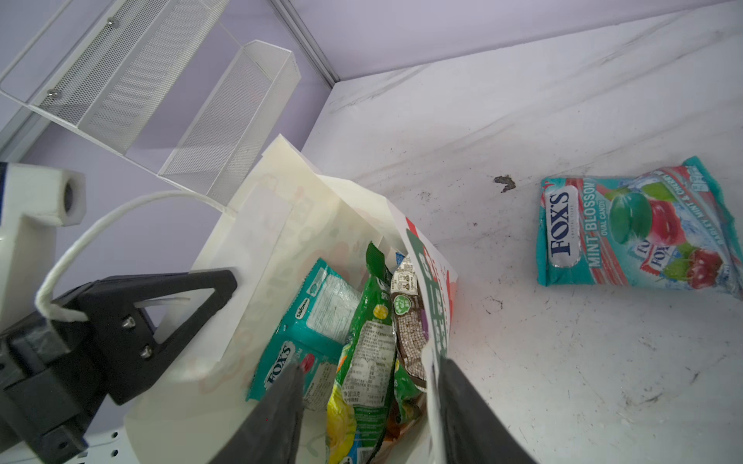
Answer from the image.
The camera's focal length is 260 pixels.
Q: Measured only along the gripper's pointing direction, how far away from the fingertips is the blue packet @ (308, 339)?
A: around 0.110 m
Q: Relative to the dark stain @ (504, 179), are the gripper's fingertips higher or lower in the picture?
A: lower
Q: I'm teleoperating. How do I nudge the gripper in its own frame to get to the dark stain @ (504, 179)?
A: 0.209 m to the right; 0.031 m down; 0.311 m forward
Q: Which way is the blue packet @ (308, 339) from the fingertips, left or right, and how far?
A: 0.052 m to the left
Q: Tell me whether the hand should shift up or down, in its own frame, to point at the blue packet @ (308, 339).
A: down
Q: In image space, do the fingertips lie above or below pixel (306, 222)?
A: below
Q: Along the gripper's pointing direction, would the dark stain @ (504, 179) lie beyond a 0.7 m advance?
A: no
